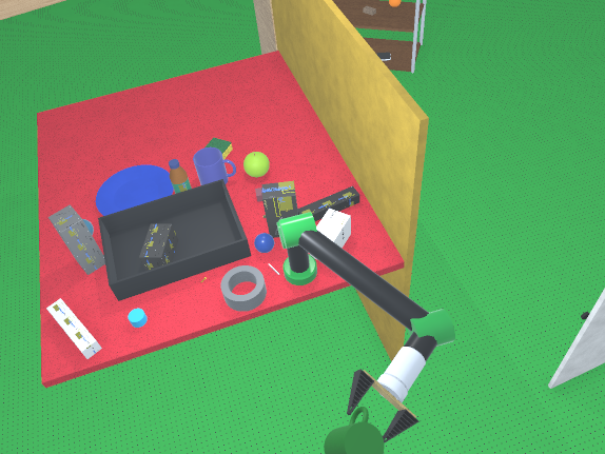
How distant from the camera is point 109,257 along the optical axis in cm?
152.1

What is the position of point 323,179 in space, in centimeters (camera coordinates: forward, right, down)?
(172.5, 6.5, -15.0)

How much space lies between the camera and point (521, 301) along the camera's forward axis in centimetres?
210.1

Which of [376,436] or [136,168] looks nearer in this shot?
[376,436]

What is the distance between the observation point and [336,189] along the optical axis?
5.554 ft

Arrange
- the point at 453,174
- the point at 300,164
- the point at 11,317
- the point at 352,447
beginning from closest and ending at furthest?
the point at 352,447 < the point at 300,164 < the point at 11,317 < the point at 453,174

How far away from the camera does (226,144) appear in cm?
182.7

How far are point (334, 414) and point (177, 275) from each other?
78.1 centimetres

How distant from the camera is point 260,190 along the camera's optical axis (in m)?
1.681

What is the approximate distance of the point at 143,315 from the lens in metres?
1.415

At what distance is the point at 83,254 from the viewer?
1.501 m

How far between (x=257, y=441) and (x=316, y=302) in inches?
22.77

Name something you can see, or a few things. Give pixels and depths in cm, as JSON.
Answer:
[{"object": "ball", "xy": [264, 242], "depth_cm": 151.0}, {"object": "box", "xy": [278, 203], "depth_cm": 147.9}, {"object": "mug", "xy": [214, 170], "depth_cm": 167.6}, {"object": "plate", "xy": [133, 189], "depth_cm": 176.5}]

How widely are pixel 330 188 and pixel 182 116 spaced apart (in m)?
0.671

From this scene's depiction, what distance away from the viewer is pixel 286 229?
123.1 cm

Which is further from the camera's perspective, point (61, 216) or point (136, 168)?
point (136, 168)

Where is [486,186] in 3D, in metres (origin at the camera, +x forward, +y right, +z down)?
(2.509, 0.845, -0.184)

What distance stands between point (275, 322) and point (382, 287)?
1.042 metres
